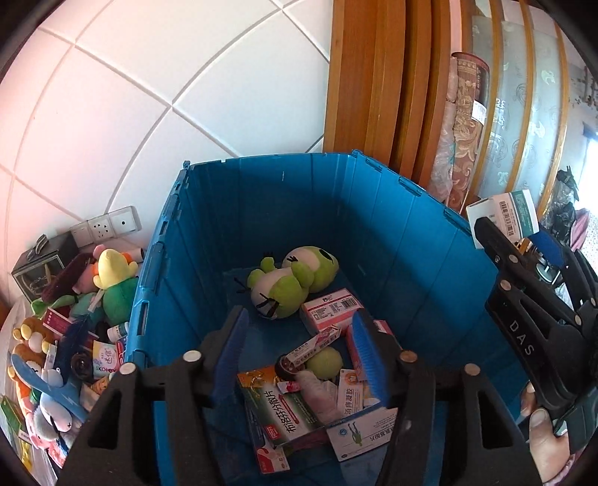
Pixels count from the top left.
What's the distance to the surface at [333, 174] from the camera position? 52.9 centimeters.
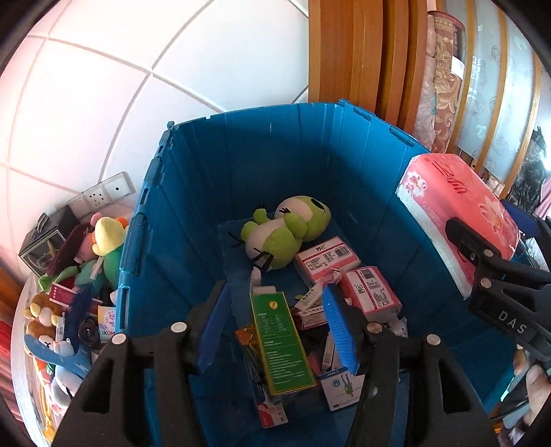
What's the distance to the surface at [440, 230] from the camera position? 12.2 centimeters.
